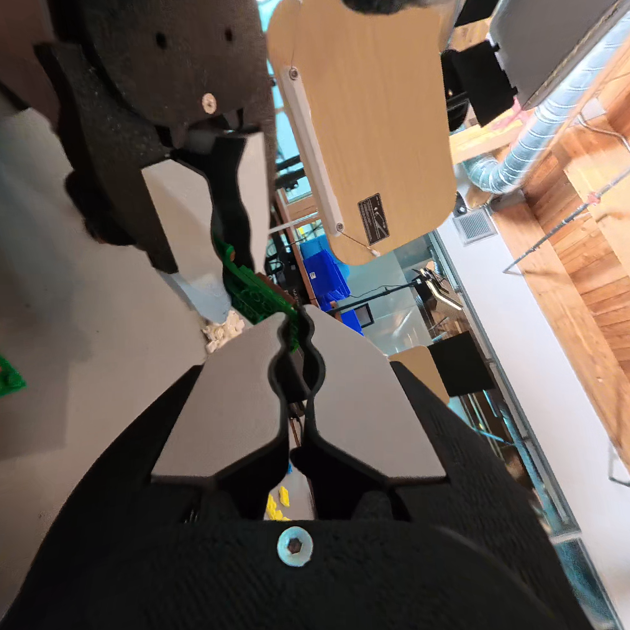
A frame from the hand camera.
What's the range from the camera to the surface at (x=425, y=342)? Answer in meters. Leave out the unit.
3.95
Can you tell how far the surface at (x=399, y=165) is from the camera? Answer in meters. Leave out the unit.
0.49
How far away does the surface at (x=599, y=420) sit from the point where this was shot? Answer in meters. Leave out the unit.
3.34
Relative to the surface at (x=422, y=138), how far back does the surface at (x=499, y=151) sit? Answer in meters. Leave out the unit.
2.75
